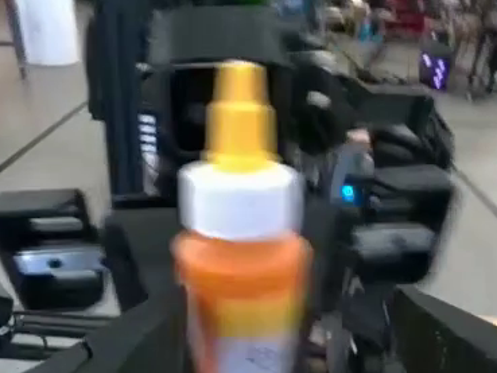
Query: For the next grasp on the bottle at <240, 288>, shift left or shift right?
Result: Left
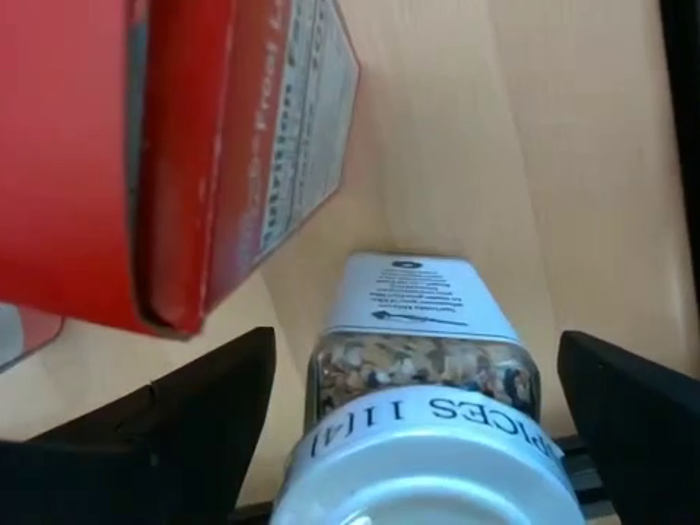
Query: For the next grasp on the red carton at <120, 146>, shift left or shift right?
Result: Left
